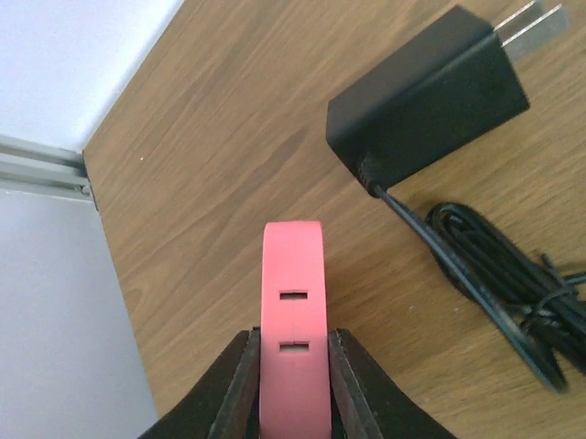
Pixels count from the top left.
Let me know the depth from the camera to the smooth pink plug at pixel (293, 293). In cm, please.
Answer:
9.2 cm
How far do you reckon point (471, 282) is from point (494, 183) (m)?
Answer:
0.057 m
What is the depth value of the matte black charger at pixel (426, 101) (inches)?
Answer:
3.7 in
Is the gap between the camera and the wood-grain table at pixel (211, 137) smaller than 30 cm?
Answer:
yes
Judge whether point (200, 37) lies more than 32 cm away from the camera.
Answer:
no
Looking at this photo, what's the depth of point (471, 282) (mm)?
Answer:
71 mm
